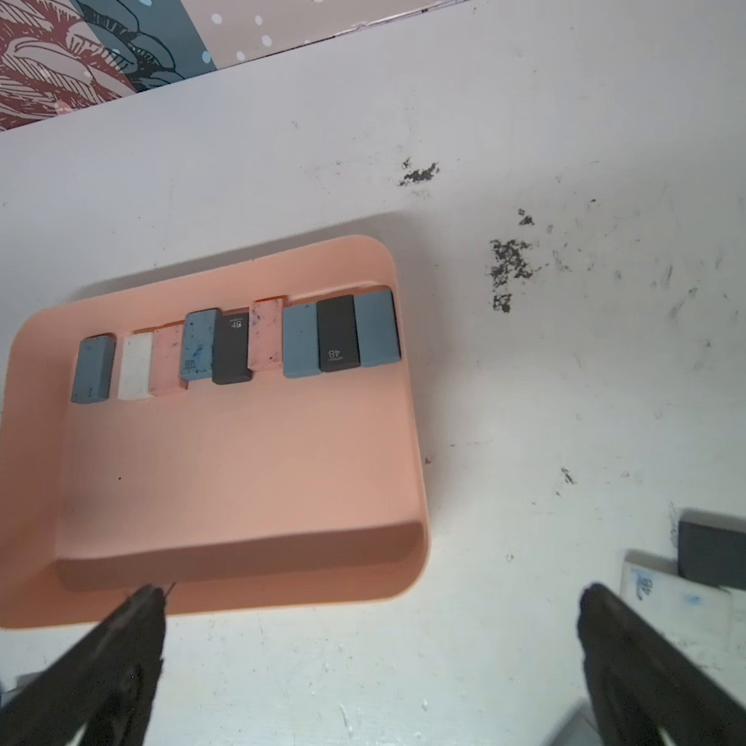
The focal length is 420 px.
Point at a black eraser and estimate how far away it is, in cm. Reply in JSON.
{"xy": [735, 558], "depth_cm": 20.0}
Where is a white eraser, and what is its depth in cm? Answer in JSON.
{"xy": [676, 597], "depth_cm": 20.1}
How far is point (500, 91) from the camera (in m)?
0.301
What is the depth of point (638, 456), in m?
0.227
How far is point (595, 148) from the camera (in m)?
0.275
